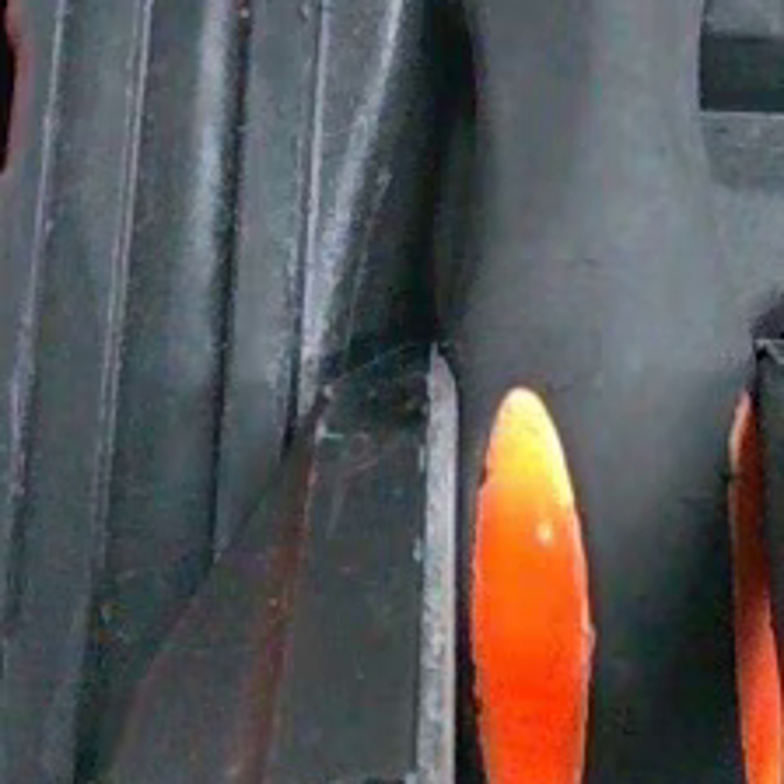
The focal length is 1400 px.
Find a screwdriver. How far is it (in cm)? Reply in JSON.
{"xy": [624, 719], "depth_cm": 8.6}
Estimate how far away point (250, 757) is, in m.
0.063
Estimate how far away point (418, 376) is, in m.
0.089
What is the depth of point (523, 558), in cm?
8.6
